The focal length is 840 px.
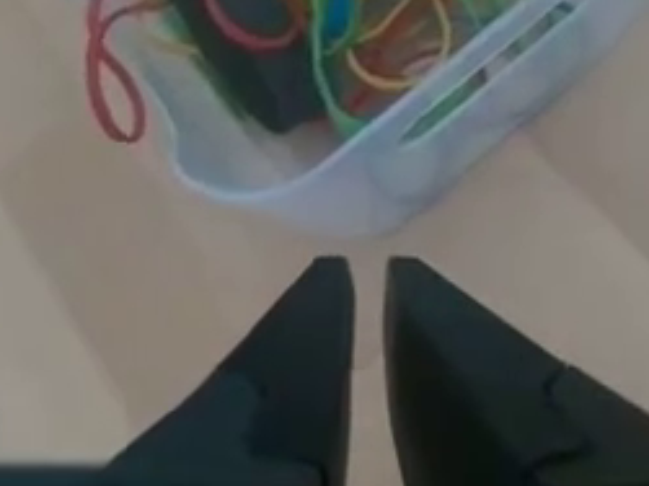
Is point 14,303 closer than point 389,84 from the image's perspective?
No

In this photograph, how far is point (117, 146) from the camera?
10.82 inches

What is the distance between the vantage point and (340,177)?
0.182 meters

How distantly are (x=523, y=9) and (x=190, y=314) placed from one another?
13.7cm

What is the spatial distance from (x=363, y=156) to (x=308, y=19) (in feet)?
0.239

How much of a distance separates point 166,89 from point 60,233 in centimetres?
5.9

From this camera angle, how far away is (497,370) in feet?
0.252

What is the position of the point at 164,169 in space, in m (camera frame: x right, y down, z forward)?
(-0.052, -0.024, 0.268)

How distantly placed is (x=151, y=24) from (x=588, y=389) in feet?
0.774

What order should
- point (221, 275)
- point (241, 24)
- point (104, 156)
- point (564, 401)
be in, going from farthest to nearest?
1. point (104, 156)
2. point (221, 275)
3. point (241, 24)
4. point (564, 401)

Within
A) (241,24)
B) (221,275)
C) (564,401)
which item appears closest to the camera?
(564,401)

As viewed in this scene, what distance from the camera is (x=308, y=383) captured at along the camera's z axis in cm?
7.3

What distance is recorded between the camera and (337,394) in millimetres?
74

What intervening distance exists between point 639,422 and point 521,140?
179mm

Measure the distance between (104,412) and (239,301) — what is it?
53mm

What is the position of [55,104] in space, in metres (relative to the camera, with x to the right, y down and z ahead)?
(-0.093, -0.048, 0.285)

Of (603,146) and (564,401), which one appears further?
(603,146)

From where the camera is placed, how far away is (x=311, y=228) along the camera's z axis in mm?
249

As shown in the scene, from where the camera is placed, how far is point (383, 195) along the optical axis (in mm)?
227

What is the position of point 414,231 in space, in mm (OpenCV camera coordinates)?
(25, -4, 242)

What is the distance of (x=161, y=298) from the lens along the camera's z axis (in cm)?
25.8

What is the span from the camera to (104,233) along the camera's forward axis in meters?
0.268

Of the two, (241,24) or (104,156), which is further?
(104,156)
